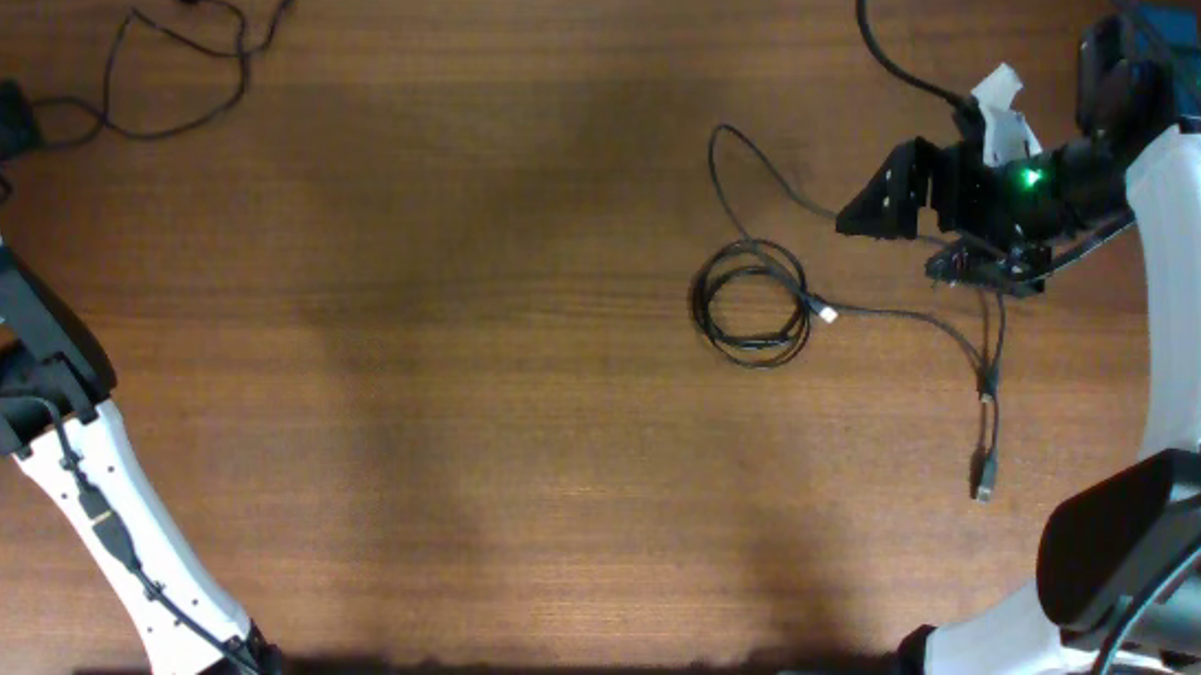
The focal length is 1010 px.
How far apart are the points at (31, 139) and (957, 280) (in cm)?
82.2
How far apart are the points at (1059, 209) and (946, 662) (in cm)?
29.9
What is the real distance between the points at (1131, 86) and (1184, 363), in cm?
15.5
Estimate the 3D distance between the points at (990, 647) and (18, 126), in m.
0.904
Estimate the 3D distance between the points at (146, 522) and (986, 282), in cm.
61.4
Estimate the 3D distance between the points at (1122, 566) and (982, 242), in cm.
26.1
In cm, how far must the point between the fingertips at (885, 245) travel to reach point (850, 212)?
5.3
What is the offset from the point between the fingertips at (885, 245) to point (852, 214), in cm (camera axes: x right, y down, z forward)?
-3.6, -2.1, -3.4
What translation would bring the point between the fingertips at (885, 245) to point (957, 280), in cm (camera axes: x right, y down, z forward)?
5.1, 2.6, -0.8
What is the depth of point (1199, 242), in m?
0.475
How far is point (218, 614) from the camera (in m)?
0.692
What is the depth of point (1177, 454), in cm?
42.1
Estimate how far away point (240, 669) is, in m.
0.685
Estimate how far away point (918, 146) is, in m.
0.672
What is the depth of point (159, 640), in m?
0.679
